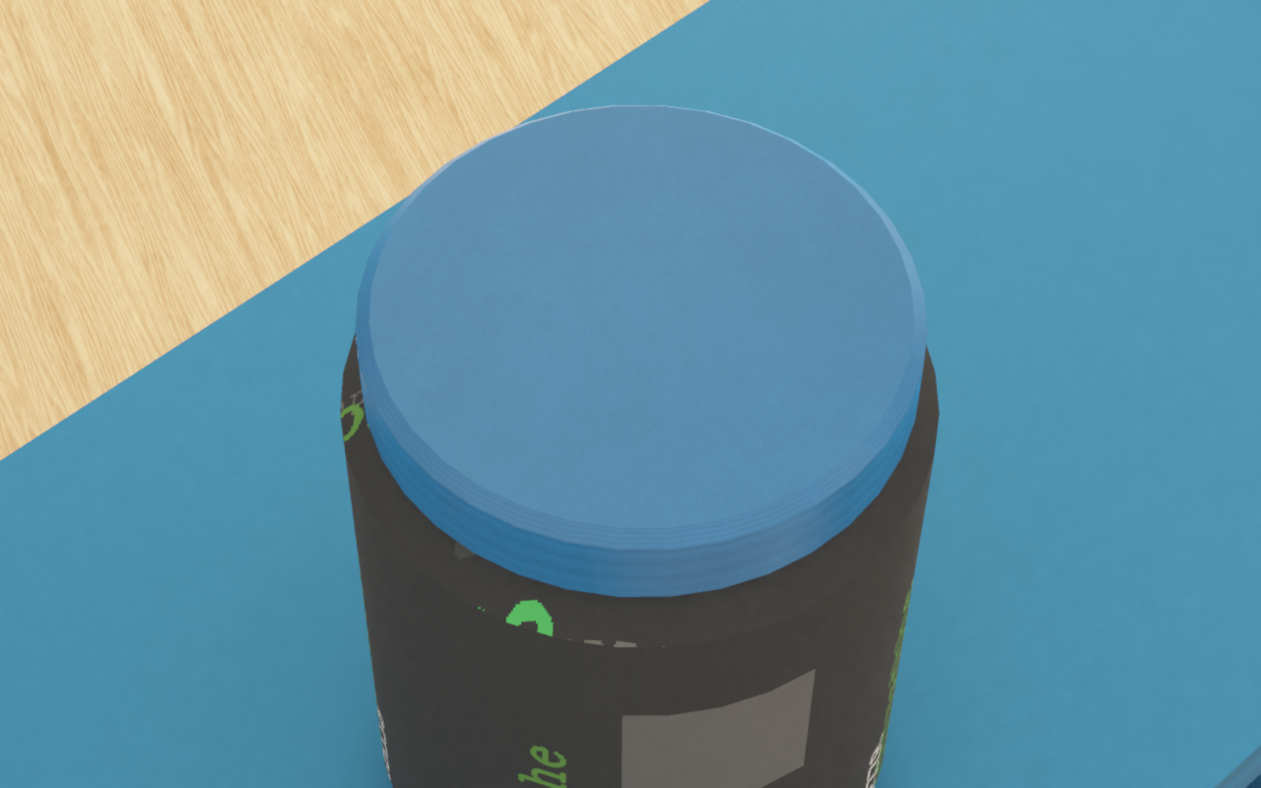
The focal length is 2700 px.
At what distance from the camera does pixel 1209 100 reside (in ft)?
1.793

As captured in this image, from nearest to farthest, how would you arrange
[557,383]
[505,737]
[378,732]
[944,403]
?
[557,383] < [505,737] < [378,732] < [944,403]

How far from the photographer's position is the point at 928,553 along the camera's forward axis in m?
0.479

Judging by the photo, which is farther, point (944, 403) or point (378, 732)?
point (944, 403)

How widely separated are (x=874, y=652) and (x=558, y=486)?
2.63 inches

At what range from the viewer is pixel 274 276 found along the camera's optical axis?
2670 mm

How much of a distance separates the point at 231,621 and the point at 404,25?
2459mm

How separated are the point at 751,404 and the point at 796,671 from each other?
4.1cm

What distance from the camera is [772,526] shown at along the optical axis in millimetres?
347

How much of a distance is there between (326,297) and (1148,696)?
170 millimetres

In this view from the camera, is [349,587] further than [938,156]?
No

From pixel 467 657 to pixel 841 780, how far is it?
7.3 cm

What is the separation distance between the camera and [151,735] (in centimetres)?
45.5

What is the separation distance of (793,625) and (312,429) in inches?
6.12

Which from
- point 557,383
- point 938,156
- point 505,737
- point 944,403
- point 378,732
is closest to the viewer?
point 557,383

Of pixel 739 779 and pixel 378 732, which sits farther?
pixel 378 732

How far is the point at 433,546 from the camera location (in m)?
0.363

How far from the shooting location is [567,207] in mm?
378

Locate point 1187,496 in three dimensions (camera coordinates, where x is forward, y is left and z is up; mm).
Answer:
(487, -101, -19)

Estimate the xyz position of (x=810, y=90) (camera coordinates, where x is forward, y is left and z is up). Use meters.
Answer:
(0.547, -0.036, 0.062)

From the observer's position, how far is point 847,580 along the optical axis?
36.4 centimetres

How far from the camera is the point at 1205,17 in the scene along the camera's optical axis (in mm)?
561

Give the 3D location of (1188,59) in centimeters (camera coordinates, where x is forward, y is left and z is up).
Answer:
(55.4, -11.4, 6.9)
